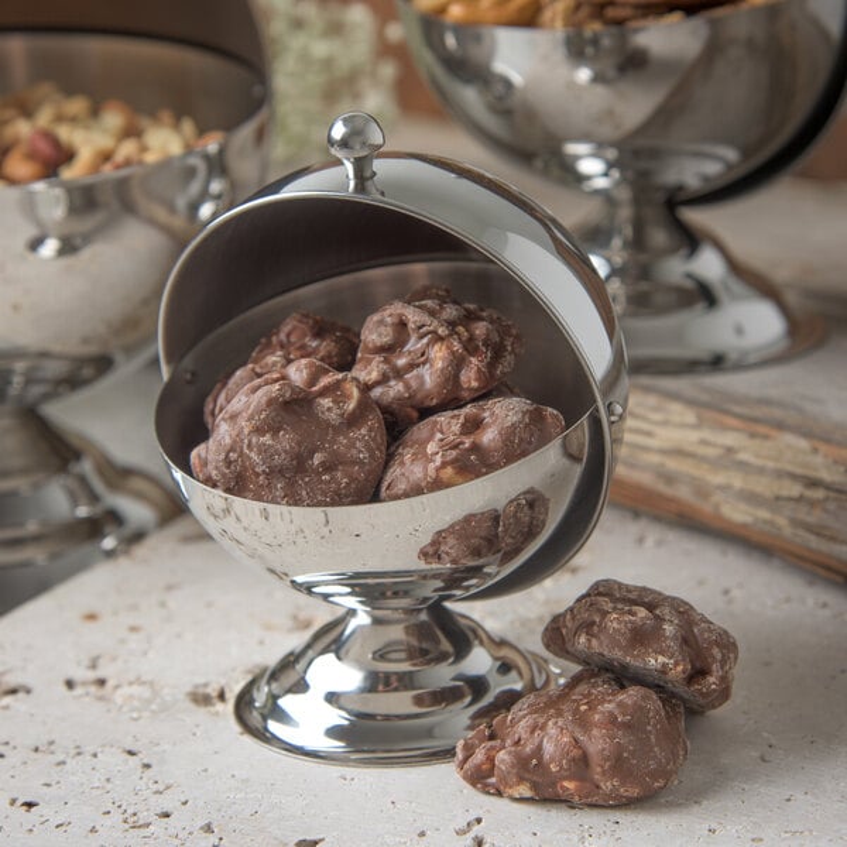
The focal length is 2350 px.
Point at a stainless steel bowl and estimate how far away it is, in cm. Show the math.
Location: (377, 549)
Opposite edges: (371, 120), (400, 758)
Apparent size = √((400 − 371)² + (758 − 120)²) = 639 px
Physical size ≈ 17.6 cm
Depth = focal length × physical size / apparent size = 2350 × 17.6 / 639 = 64.7 cm
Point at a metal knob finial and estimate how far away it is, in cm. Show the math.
Location: (356, 148)
Opposite edges: (350, 112), (364, 192)
Apparent size = √((364 − 350)² + (192 − 112)²) = 81 px
Physical size ≈ 2.1 cm
Depth = focal length × physical size / apparent size = 2350 × 2.1 / 81 = 60.9 cm
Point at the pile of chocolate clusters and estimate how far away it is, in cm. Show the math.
Location: (371, 407)
Opposite edges: (194, 449), (555, 410)
Apparent size = √((555 − 194)² + (449 − 410)²) = 363 px
Physical size ≈ 9.5 cm
Depth = focal length × physical size / apparent size = 2350 × 9.5 / 363 = 61.5 cm
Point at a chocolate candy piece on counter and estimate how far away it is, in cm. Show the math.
Location: (580, 744)
Opposite edges: (456, 758), (682, 730)
Apparent size = √((682 − 456)² + (758 − 730)²) = 228 px
Physical size ≈ 5.9 cm
Depth = focal length × physical size / apparent size = 2350 × 5.9 / 228 = 60.8 cm
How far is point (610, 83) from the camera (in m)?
0.782
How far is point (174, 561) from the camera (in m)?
0.772
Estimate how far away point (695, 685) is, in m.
0.624
